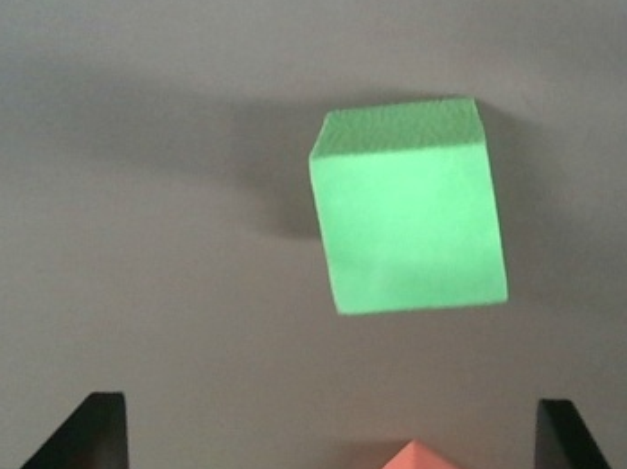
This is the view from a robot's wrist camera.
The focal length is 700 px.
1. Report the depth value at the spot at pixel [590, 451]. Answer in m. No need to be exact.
Roughly 0.13 meters.
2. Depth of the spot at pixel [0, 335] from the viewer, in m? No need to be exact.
Roughly 0.36 meters.
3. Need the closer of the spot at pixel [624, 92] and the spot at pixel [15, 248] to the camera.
The spot at pixel [624, 92].
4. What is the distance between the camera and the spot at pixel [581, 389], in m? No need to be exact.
Roughly 0.32 meters.
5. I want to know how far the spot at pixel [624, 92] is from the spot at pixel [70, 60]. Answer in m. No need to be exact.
Roughly 0.22 meters.
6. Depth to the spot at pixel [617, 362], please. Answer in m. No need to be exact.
Roughly 0.31 meters.
